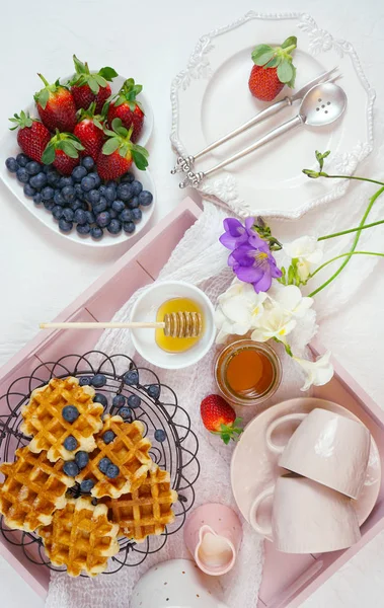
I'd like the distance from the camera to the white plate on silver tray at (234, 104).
95.6 cm

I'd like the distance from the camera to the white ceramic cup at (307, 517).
82.0 cm

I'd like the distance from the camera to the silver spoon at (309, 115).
94.4 cm

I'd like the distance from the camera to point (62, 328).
90.1 cm

